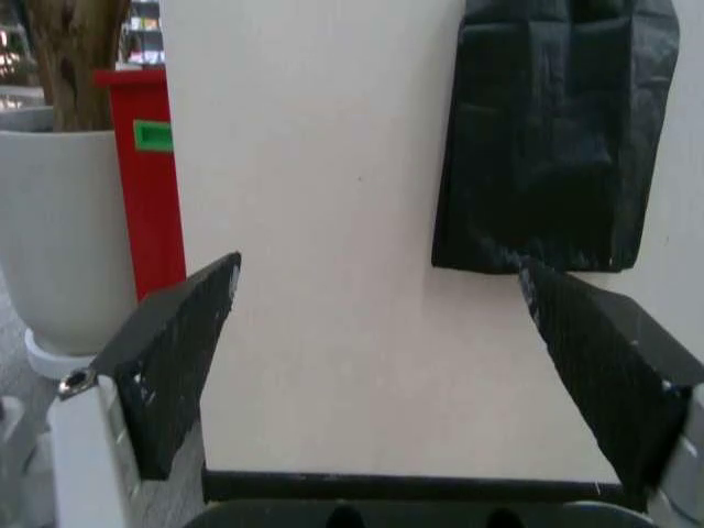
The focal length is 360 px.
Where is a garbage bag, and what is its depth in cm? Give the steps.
Position in the image: (563, 81)
Endpoints: (450, 120), (657, 146)
Span in pixels = √((657 - 450)² + (146 - 120)²) = 209 px
Actual span ≈ 28.3 cm
Distance = focal length · actual span / span in pixels = 360 · 28.3 / 209 = 48.7 cm
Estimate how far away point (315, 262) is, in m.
0.57
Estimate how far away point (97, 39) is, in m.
0.79
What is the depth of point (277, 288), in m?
0.58
